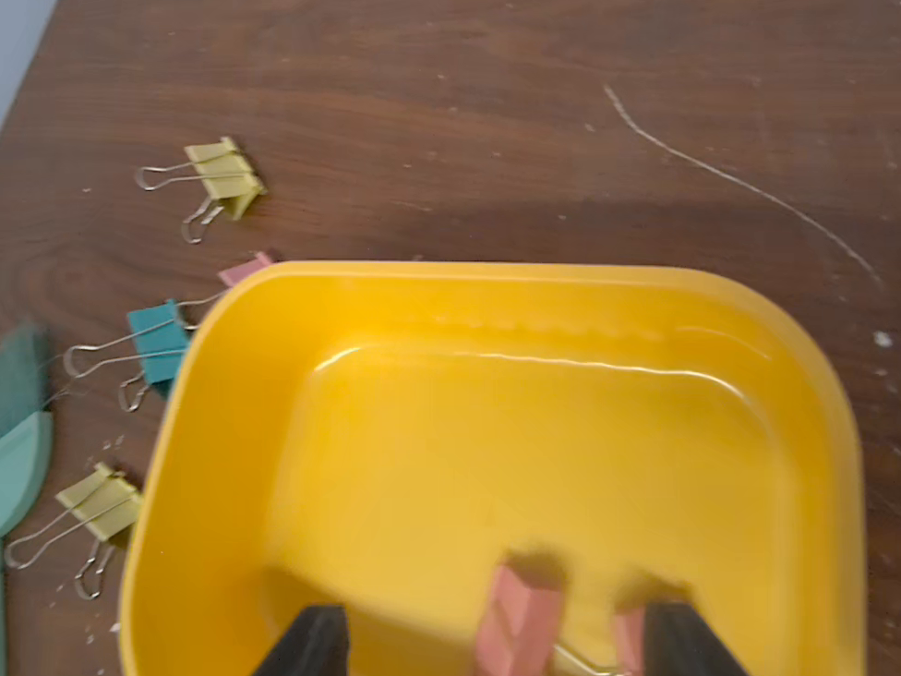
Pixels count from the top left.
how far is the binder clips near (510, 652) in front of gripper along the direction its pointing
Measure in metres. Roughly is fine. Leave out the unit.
0.08

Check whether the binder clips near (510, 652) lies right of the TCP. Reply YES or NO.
YES

